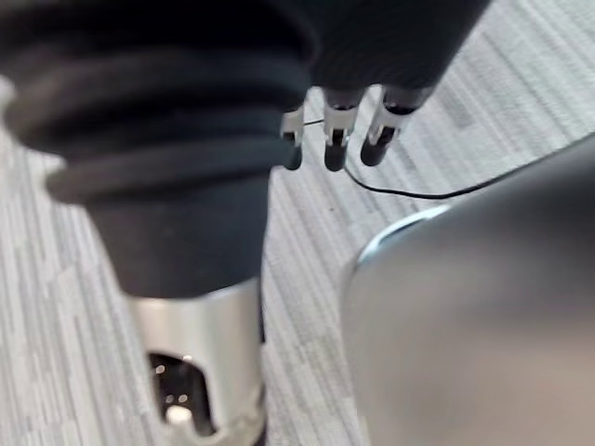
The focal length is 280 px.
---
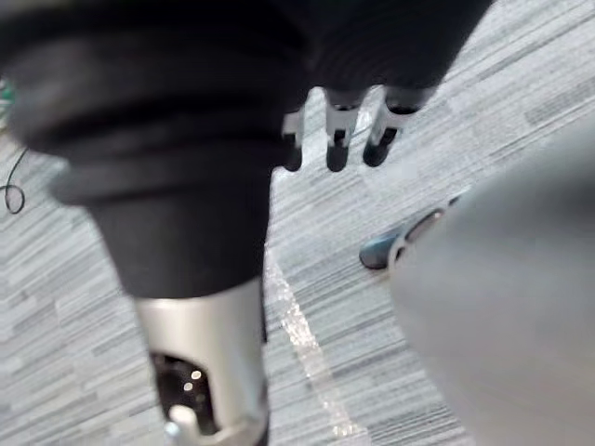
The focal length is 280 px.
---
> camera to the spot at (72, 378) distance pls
79.4 cm.
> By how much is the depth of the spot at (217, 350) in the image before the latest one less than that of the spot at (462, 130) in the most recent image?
43.2 cm.
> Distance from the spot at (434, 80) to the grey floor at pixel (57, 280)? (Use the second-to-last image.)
133.0 cm.
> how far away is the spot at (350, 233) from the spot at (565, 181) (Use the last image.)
43.3 cm.
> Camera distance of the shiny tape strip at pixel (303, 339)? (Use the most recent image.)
59.2 cm.
